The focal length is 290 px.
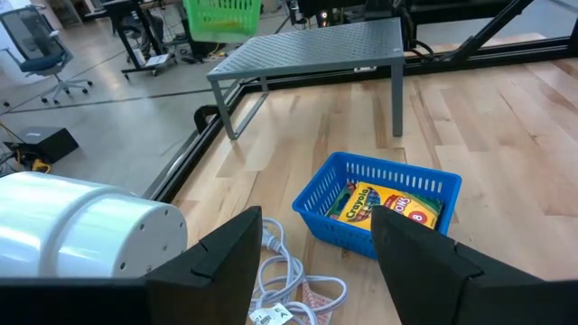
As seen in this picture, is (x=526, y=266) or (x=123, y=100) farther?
(x=123, y=100)

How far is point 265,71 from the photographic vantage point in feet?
1.560

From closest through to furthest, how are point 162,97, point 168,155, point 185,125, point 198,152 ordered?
point 198,152
point 168,155
point 185,125
point 162,97

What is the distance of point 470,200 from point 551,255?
0.091 meters

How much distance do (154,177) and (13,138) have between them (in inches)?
65.60

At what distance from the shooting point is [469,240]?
311 millimetres

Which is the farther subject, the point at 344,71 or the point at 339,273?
the point at 344,71

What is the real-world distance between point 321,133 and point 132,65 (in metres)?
5.140

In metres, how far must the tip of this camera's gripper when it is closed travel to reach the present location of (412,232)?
0.037

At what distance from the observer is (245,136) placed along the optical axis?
58.8cm

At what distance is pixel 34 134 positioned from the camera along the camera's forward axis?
8.668ft

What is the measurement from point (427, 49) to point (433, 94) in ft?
0.588

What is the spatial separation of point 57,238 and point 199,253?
0.681 ft

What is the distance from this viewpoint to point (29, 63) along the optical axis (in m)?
3.532

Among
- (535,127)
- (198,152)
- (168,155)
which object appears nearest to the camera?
(535,127)

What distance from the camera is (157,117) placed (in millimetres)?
3059

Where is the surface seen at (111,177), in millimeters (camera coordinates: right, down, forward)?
(-1412, 94, 2280)

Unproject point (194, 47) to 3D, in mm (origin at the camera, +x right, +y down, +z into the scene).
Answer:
(-1490, -1818, 4482)

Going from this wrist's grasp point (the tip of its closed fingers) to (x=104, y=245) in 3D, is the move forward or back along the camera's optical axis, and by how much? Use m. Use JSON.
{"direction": "forward", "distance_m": 0.096}

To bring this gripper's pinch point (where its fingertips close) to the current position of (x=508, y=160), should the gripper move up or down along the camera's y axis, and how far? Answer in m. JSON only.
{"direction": "up", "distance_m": 0.026}

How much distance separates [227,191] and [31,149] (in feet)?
9.893

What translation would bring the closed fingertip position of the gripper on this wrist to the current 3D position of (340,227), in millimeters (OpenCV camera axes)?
(41, 45, 190)

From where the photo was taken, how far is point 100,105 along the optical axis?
3676 millimetres

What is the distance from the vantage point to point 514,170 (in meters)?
0.379

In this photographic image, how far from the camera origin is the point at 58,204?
0.225 meters

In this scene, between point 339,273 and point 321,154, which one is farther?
point 321,154

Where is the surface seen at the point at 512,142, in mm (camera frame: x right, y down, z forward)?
(323, -34, 423)
